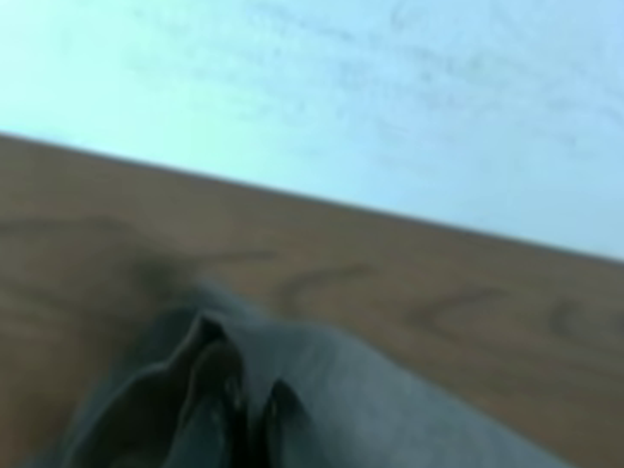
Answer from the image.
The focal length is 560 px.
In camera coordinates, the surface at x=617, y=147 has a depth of eighteen inches.
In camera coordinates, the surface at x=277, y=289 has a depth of fifteen inches.
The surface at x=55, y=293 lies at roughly twelve inches from the camera.
